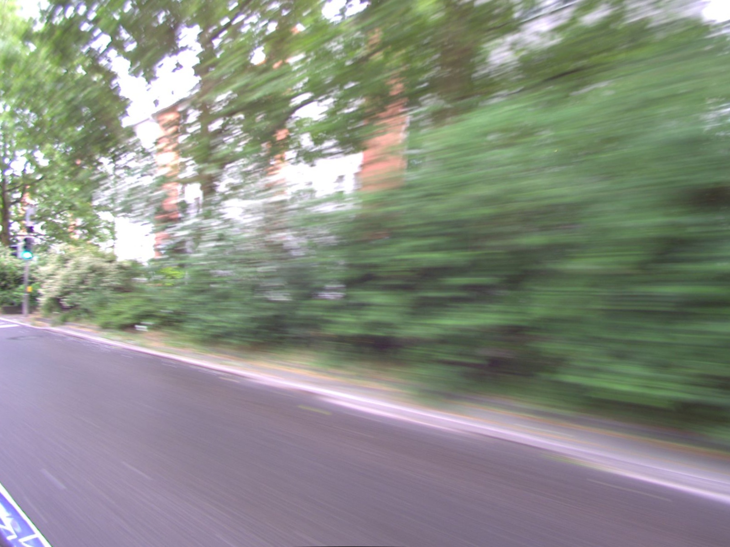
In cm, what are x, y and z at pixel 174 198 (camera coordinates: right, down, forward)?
(-379, -144, 896)

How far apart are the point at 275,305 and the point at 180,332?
112 inches

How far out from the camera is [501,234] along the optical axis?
4.33m

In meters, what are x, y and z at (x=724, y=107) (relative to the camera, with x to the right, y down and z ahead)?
(2.51, -1.13, 3.25)

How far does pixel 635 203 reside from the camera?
3645 millimetres

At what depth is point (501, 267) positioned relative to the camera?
174 inches

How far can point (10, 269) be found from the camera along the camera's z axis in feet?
64.9

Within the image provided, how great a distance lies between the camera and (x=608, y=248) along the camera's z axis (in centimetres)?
402

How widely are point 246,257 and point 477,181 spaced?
4666 millimetres

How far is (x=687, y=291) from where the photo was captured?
3.52m

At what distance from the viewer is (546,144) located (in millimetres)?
4075

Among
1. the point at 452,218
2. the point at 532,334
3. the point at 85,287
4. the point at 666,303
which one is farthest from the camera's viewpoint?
the point at 85,287

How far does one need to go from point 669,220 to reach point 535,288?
4.81 feet

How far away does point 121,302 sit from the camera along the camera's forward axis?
12234mm

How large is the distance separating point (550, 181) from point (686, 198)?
3.22 ft

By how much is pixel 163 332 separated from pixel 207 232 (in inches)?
96.7

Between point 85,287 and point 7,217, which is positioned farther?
point 7,217

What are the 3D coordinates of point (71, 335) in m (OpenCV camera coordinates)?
(-7.55, 1.54, 11.51)

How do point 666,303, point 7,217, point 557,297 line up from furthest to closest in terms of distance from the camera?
point 7,217 → point 557,297 → point 666,303

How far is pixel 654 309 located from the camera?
3.79 meters

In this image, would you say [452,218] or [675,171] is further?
[452,218]

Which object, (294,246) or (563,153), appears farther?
(294,246)

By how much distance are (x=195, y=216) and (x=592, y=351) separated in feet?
23.8
